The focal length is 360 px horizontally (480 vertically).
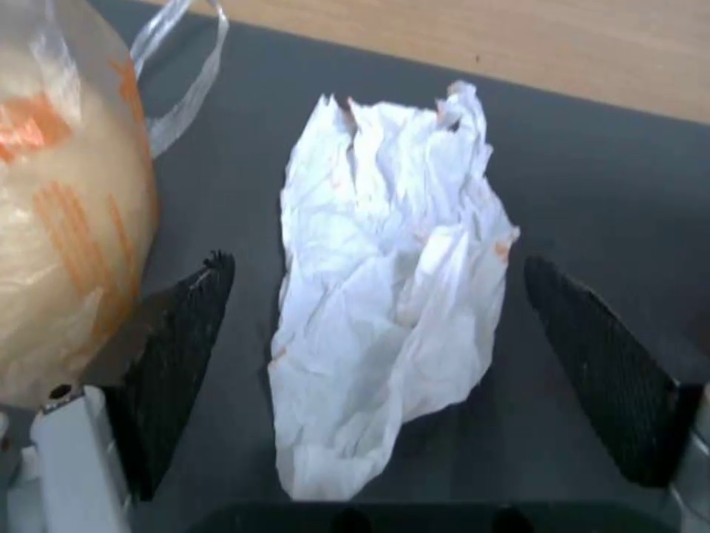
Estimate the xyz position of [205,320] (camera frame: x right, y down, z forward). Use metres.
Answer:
(-0.043, 0.012, 0.104)

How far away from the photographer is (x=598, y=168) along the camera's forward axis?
0.202 metres

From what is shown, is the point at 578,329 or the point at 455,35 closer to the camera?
the point at 578,329

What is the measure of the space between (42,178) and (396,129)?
0.380 feet

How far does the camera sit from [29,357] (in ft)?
0.305

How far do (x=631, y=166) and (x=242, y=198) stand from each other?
221mm

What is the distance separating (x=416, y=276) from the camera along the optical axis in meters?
0.114

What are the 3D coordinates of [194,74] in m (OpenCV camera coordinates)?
(-0.077, -0.070, 0.175)

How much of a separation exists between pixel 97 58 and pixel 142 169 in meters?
0.026

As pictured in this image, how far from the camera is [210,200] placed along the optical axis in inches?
5.59

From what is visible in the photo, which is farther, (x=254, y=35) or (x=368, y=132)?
(x=254, y=35)

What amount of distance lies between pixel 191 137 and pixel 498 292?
13.3 cm

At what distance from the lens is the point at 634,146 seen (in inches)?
8.65

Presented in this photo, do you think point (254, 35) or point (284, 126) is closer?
point (284, 126)

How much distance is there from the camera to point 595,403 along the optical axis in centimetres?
9.1

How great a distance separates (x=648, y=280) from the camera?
0.559ft

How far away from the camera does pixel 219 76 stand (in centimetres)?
17.7

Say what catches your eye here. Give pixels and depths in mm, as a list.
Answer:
- crumpled white tissue (384, 297): 115 mm
